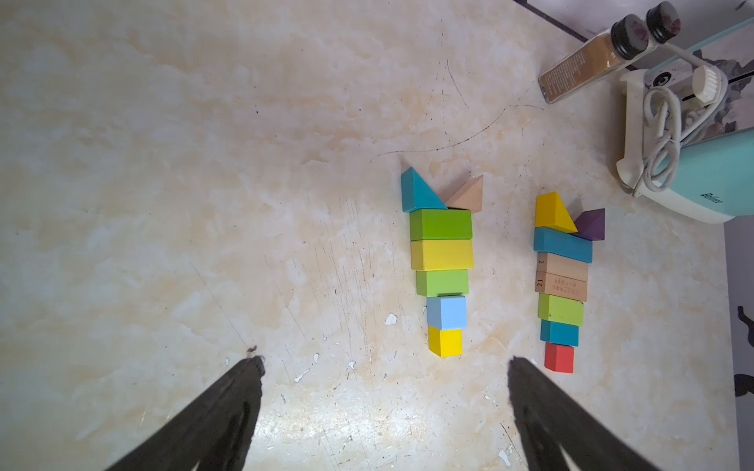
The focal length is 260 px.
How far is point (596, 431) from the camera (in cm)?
6.3
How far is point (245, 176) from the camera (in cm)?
24.6
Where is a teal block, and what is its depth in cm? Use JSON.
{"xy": [561, 334], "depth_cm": 33.1}
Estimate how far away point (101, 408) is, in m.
0.20
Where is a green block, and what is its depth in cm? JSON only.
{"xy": [433, 223], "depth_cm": 27.1}
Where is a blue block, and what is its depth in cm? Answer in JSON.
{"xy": [556, 242], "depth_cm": 34.3}
